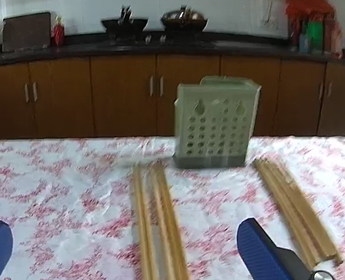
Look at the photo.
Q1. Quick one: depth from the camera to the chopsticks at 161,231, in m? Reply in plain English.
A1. Roughly 0.31 m from the viewpoint.

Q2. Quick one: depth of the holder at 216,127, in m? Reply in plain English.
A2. Roughly 0.44 m from the viewpoint.

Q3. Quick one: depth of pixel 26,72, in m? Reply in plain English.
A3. Roughly 1.42 m from the viewpoint.

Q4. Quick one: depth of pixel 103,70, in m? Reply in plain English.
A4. Roughly 1.49 m from the viewpoint.

